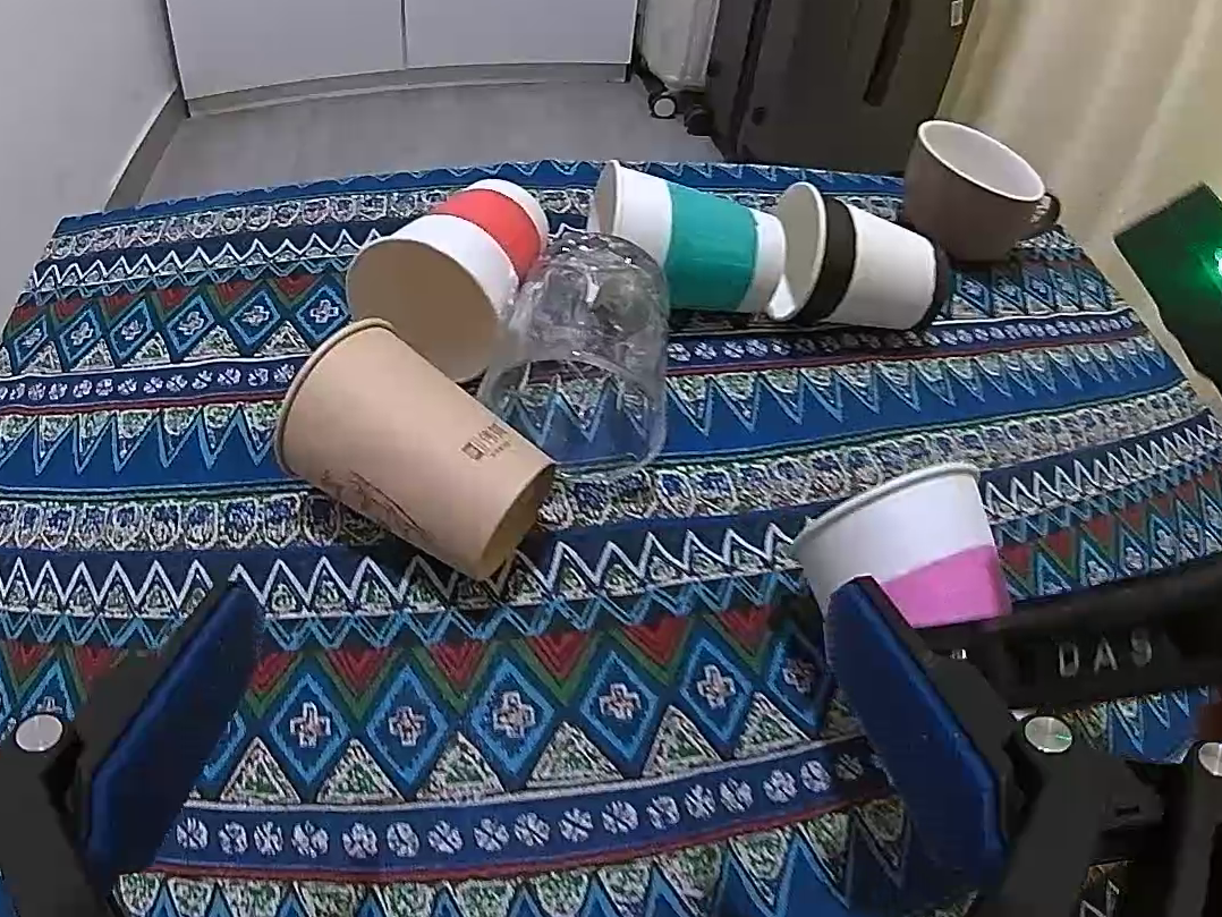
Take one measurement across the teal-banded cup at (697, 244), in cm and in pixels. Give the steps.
Actual size ≈ 5.9 cm
Opposite edges: (677, 307), (714, 194)
Size in pixels = √((714 - 677)² + (307 - 194)²) = 119 px
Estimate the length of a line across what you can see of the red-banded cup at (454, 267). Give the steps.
Actual size ≈ 5.8 cm
Opposite edges: (388, 236), (514, 296)
Size in pixels = √((514 - 388)² + (296 - 236)²) = 140 px
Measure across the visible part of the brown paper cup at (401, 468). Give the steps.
Actual size ≈ 5.5 cm
Opposite edges: (370, 517), (455, 386)
Size in pixels = √((455 - 370)² + (517 - 386)²) = 156 px
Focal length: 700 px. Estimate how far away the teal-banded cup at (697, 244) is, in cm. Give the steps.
Distance from the camera = focal length · actual size / size in pixels = 700 · 5.9 / 119 = 34.7 cm
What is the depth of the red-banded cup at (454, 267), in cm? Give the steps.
Distance from the camera = focal length · actual size / size in pixels = 700 · 5.8 / 140 = 29.0 cm
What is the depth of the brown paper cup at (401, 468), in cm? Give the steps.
Distance from the camera = focal length · actual size / size in pixels = 700 · 5.5 / 156 = 24.7 cm
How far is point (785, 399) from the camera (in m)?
0.328
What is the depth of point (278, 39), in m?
1.258
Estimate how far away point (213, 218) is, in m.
0.393
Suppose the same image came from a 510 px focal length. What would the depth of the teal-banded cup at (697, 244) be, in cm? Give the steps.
Distance from the camera = focal length · actual size / size in pixels = 510 · 5.9 / 119 = 25.3 cm
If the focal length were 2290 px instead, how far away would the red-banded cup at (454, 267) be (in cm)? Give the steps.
Distance from the camera = focal length · actual size / size in pixels = 2290 · 5.8 / 140 = 94.9 cm
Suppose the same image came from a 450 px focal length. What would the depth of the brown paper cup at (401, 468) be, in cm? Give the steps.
Distance from the camera = focal length · actual size / size in pixels = 450 · 5.5 / 156 = 15.9 cm
